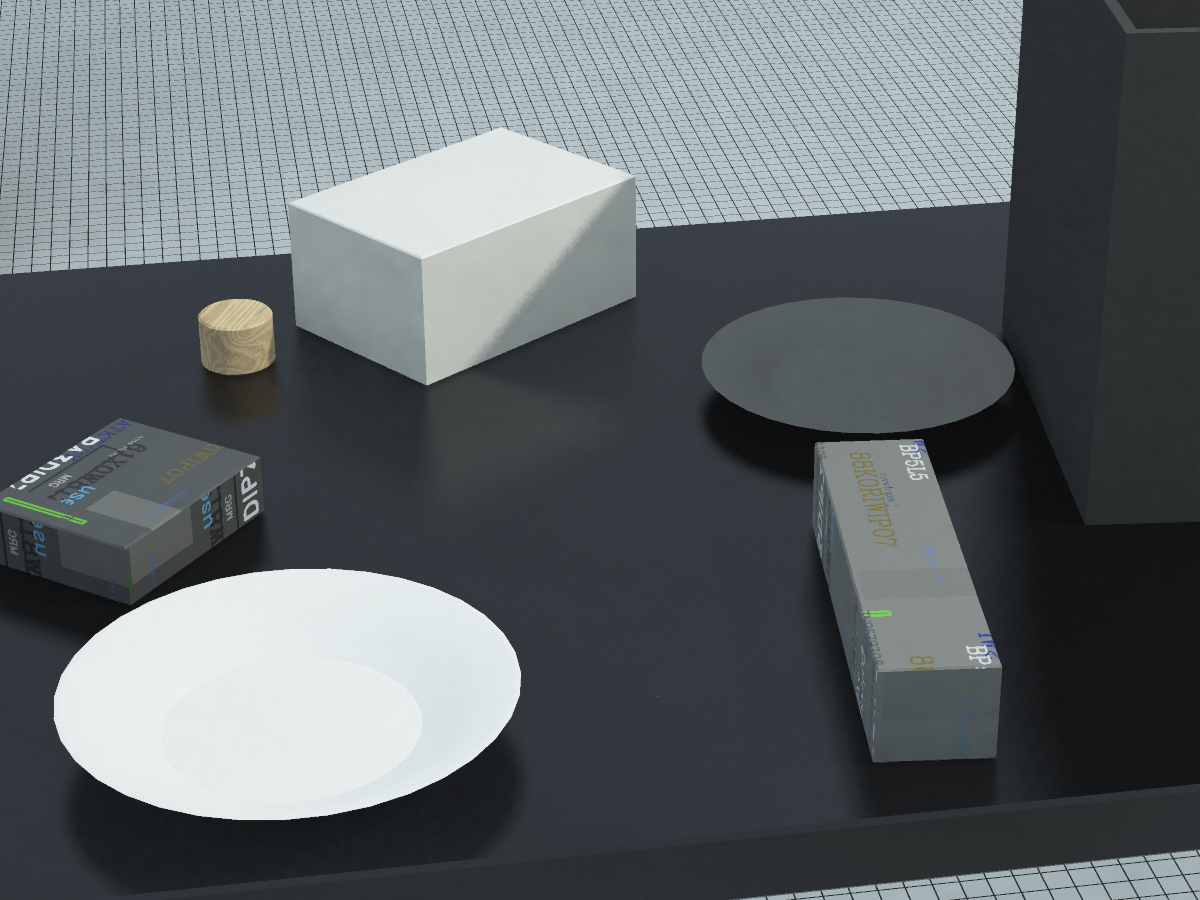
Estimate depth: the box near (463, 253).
1.28 meters
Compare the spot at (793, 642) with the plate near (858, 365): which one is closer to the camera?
The spot at (793, 642)
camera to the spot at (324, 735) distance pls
1.02 meters
